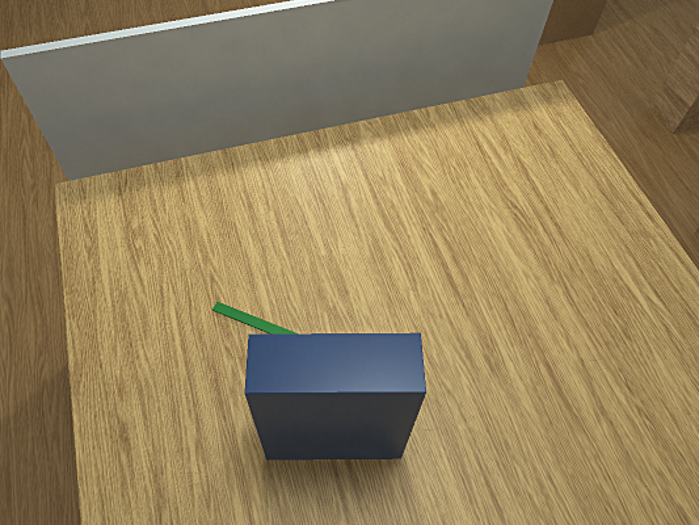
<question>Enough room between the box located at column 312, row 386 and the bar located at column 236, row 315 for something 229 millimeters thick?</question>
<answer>no</answer>
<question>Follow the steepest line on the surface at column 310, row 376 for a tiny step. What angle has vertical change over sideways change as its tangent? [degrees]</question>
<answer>roughly 0 deg</answer>
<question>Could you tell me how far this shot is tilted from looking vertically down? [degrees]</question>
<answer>roughly 35 deg</answer>
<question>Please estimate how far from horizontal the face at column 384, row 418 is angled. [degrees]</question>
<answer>roughly 90 deg</answer>
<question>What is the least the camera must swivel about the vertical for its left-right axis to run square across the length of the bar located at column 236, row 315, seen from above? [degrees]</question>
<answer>roughly 69 deg</answer>
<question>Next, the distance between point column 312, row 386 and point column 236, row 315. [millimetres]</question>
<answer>roughly 351 millimeters</answer>
